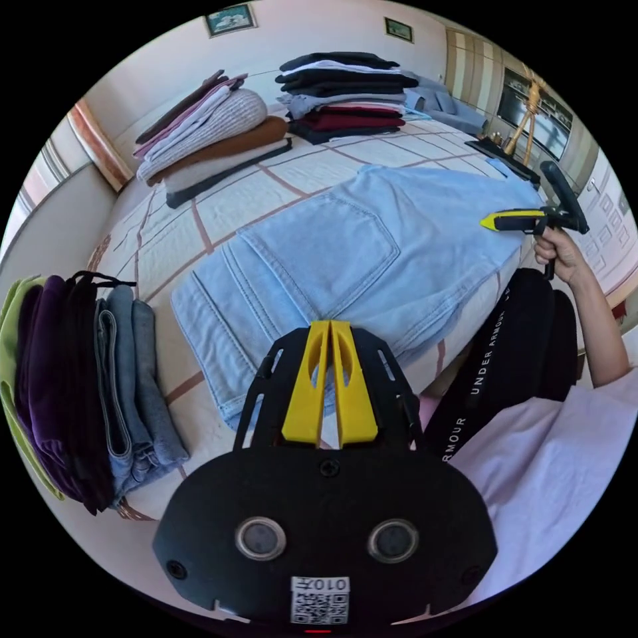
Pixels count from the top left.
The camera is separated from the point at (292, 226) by 255 millimetres.
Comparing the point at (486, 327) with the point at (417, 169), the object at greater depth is the point at (486, 327).
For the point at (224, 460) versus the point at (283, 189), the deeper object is the point at (283, 189).
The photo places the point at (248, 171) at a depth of 443 millimetres.
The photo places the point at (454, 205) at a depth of 292 millimetres.
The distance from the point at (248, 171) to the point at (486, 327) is 820 millimetres.
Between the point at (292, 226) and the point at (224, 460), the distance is 283 millimetres.
